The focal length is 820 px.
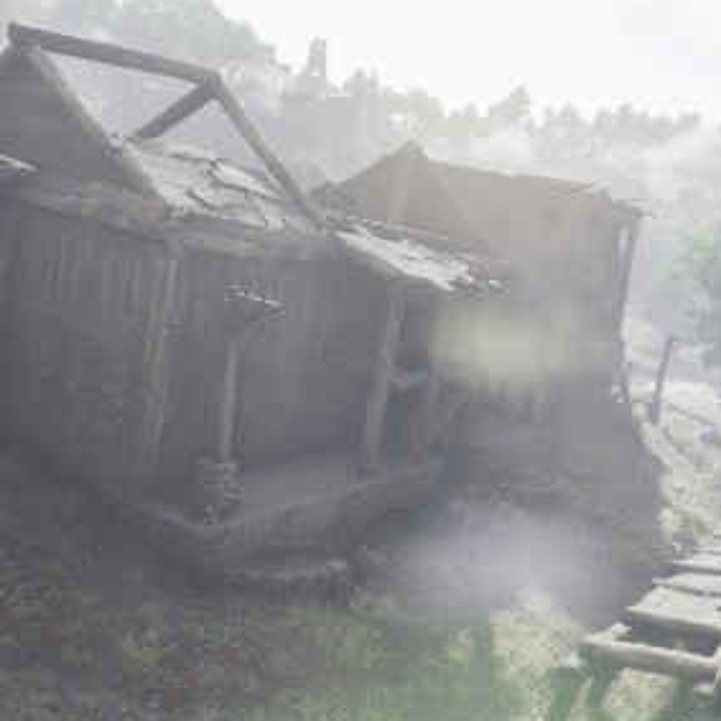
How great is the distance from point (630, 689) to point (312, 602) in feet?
24.4

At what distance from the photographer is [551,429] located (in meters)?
28.3

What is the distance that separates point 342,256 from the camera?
71.5ft

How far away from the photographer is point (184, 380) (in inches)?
737

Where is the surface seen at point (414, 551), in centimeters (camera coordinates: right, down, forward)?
(144, 494, 2062)

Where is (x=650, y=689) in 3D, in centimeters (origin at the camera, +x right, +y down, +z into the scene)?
(660, 749, 1708)

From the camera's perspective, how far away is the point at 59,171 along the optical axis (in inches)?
776

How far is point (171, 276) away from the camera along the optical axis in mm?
17621

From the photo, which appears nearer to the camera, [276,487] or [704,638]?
[704,638]

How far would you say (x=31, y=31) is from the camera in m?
19.5

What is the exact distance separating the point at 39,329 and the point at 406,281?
826 centimetres

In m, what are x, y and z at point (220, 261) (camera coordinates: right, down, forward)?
(-2.85, -2.05, 18.85)

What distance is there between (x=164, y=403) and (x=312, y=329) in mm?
4962

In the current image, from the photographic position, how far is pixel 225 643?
15.4 metres

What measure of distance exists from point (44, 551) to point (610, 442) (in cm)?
2416

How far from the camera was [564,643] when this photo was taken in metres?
18.4

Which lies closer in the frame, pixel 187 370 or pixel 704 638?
pixel 704 638

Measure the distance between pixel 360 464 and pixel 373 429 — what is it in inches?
40.4

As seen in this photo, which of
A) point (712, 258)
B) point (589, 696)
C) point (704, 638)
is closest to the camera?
point (704, 638)

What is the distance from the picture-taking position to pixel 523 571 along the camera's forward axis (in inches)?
835

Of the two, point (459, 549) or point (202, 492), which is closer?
point (202, 492)

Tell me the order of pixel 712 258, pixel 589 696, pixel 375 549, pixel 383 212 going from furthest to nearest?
1. pixel 712 258
2. pixel 383 212
3. pixel 375 549
4. pixel 589 696

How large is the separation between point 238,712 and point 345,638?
9.55 feet
